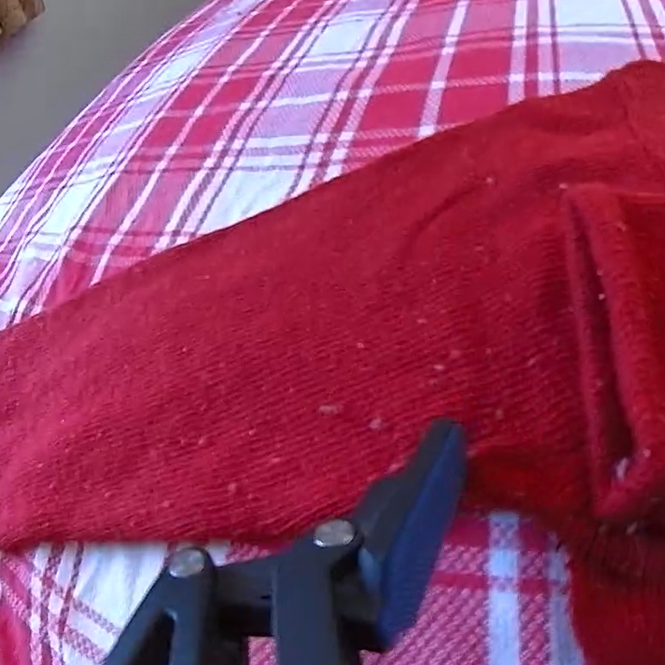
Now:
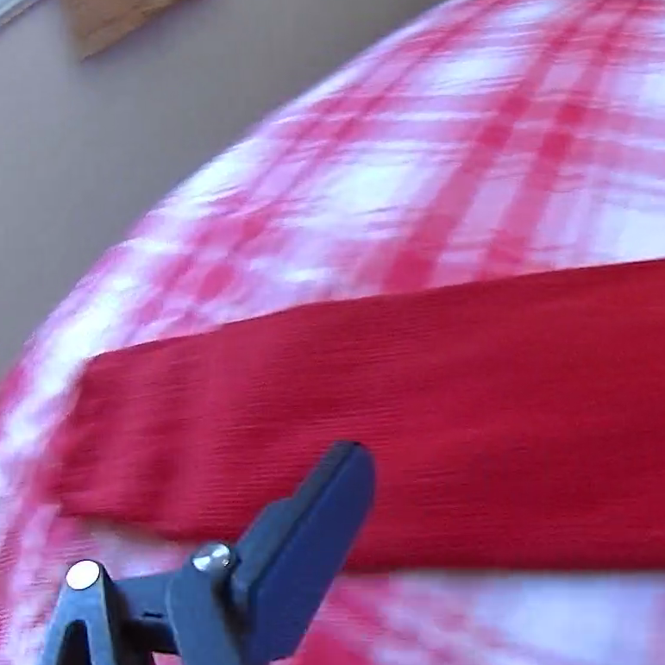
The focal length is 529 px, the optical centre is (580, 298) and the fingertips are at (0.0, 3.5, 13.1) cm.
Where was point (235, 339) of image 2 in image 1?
out of view
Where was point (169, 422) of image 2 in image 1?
out of view
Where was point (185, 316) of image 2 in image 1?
out of view
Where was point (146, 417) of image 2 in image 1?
out of view
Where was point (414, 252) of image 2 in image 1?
[72, 265]
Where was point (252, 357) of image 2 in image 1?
out of view
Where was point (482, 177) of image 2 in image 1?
[145, 175]
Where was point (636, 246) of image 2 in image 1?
[245, 210]
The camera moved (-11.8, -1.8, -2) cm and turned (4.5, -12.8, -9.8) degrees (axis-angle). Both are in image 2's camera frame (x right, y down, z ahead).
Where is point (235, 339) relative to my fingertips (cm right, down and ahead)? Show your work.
Same point in image 1: out of view, so can't triangulate
Depth ≈ 20.0 cm
Right of the camera ≈ -15.4 cm
Down from the camera ≈ 1.8 cm
Offset = (right, down, depth) − fingertips = (-15.4, 1.8, 20.0) − (0.0, 3.5, 13.1) = (-15.4, -1.7, 6.9) cm
Would closing now pinch that exact spot? no
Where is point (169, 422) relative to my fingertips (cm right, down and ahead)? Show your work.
Same point in image 1: out of view, so can't triangulate
Depth ≈ 16.8 cm
Right of the camera ≈ -17.3 cm
Down from the camera ≈ 5.2 cm
Offset = (right, down, depth) − fingertips = (-17.3, 5.2, 16.8) − (0.0, 3.5, 13.1) = (-17.3, 1.7, 3.7) cm
Would closing now pinch that exact spot? no
